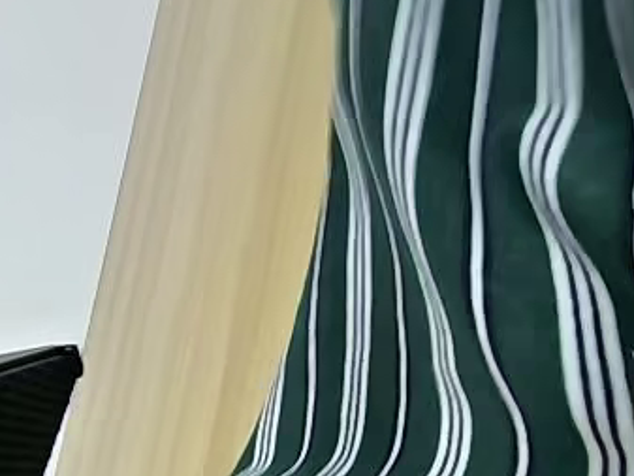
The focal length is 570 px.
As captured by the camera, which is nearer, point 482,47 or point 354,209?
point 482,47

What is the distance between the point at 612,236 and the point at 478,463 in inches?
2.15

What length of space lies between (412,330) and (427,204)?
3.3 centimetres

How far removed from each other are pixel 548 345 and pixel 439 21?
8.6cm

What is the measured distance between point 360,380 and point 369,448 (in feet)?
0.067

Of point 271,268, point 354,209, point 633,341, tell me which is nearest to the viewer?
point 633,341

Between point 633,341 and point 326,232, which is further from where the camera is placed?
point 326,232

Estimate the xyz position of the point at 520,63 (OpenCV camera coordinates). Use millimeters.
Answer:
(44, -38, 129)

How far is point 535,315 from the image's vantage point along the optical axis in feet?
0.377

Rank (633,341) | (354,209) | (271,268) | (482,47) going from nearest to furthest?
1. (633,341)
2. (482,47)
3. (354,209)
4. (271,268)

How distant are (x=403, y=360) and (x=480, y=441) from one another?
40mm

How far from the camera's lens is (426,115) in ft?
0.491

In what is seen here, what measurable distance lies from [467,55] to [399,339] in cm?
7.3

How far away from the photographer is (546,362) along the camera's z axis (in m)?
0.108

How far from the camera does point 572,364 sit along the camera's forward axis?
104mm

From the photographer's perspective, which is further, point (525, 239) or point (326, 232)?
point (326, 232)

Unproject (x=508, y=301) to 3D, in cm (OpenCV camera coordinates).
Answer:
(4.1, 1.4, 12.1)

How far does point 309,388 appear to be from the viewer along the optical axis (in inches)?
7.53

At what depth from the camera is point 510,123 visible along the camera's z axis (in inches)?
5.05

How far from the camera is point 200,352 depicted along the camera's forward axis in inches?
12.04

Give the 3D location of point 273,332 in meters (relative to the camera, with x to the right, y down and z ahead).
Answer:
(-0.018, 0.039, 0.229)

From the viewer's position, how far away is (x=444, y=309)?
13.1 centimetres

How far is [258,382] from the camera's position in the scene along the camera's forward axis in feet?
0.754
